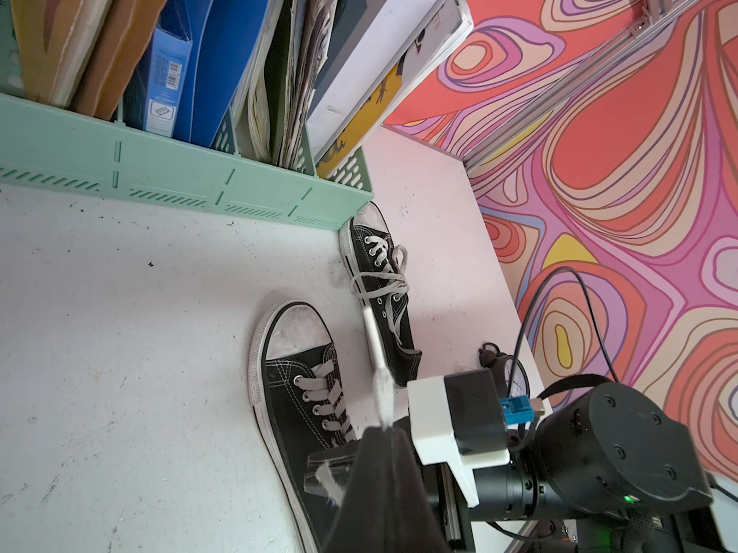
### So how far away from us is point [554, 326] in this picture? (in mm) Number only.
716

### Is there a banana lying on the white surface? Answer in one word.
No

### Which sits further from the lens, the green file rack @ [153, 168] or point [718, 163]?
point [718, 163]

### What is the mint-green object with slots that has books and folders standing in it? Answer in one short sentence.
It is a plastic file rack.

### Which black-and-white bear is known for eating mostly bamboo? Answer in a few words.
The giant panda

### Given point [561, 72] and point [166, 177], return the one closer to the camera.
point [166, 177]

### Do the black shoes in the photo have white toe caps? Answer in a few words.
Yes, they do.

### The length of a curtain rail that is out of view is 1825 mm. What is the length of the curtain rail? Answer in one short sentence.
The curtain rail is 1825 mm long.

